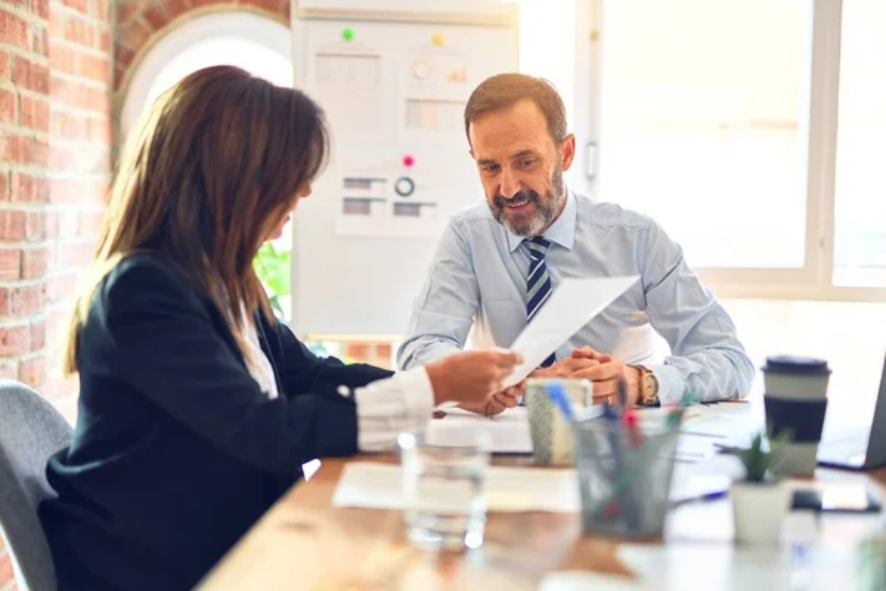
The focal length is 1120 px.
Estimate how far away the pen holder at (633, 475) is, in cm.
116.8
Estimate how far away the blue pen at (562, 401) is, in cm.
124.6
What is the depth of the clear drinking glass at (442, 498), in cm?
115.0
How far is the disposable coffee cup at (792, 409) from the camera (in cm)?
148.0
